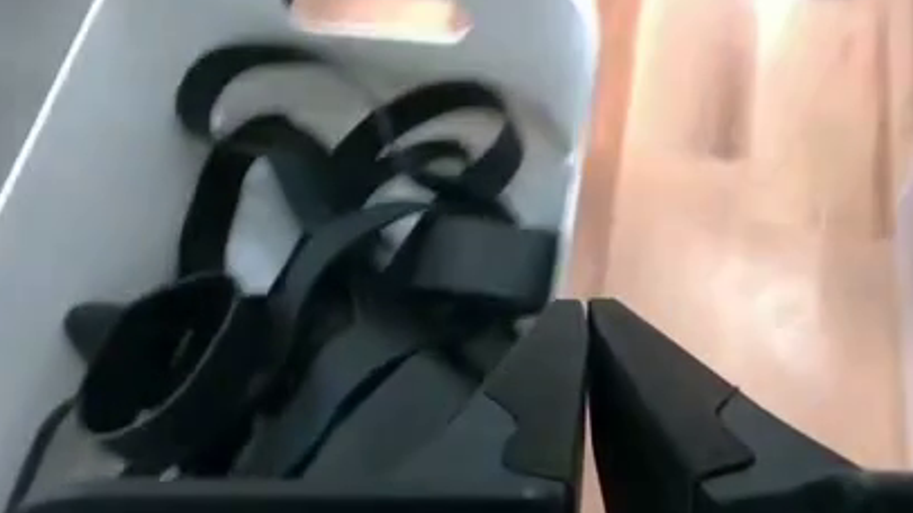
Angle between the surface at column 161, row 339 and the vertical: 70 deg
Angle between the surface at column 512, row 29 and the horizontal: 81 deg
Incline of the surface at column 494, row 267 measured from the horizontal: 16 deg
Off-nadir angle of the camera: 23 deg
